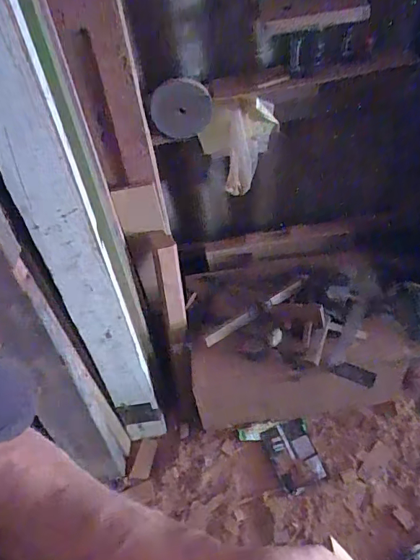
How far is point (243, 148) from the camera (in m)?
1.10
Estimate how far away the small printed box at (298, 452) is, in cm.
129.8
